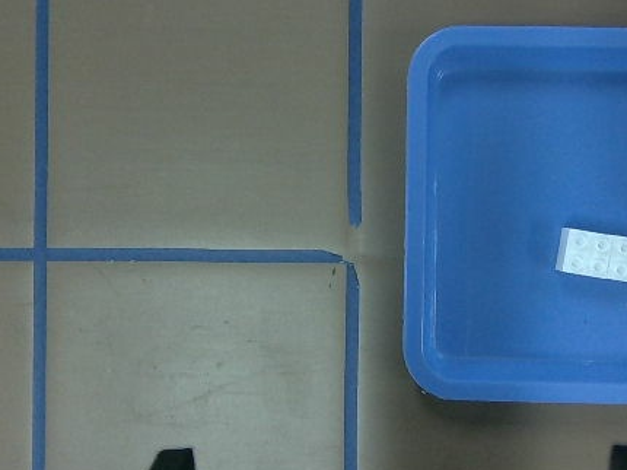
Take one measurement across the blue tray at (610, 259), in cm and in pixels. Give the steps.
Actual size: about 26.1 cm
Edge pixels: (609, 401), (614, 29)
Size in the image = sqrt((614 - 609)^2 + (401 - 29)^2) = 372 px
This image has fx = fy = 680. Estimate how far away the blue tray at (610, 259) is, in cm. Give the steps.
Distance = focal length * actual size / size in the image = 680 * 26.1 / 372 = 47.7 cm
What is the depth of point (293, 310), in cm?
51.4
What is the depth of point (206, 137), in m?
0.515
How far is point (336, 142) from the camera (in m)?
0.512
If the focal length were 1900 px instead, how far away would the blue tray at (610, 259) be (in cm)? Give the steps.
Distance = focal length * actual size / size in the image = 1900 * 26.1 / 372 = 133.3 cm
